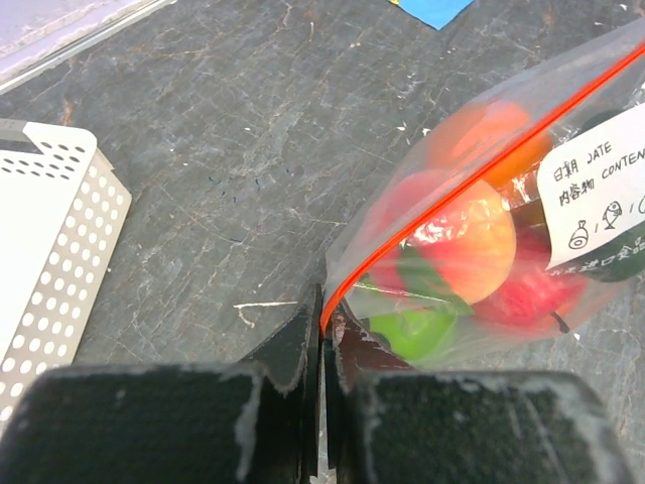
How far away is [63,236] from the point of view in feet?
0.93

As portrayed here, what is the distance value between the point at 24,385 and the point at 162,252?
0.14 metres

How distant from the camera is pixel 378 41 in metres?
0.45

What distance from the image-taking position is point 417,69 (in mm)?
434

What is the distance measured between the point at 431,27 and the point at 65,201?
16.64 inches

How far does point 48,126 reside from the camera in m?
0.31

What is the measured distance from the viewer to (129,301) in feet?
1.11

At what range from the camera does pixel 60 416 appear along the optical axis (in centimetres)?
3.3

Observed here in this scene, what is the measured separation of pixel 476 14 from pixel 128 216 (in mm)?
453

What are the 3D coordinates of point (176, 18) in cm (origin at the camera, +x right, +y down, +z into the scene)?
(-18.5, -27.1, 47.4)

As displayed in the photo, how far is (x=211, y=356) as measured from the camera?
0.32m

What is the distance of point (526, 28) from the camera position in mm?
457

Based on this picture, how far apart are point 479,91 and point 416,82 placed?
67 millimetres

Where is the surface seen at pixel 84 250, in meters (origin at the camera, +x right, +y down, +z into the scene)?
(-0.196, 0.007, 0.313)

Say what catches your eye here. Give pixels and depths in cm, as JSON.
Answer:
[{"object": "bag", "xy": [484, 232], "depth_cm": 17.6}]

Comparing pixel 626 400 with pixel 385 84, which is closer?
pixel 626 400

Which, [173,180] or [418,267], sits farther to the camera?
[173,180]

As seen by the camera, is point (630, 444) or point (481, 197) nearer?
point (481, 197)
